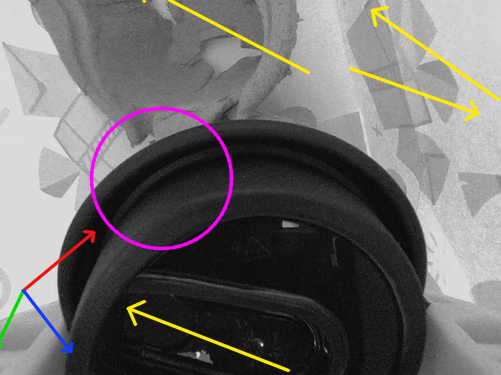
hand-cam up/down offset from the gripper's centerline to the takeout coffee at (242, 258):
up 1.2 inches
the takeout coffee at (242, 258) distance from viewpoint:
2.6 inches
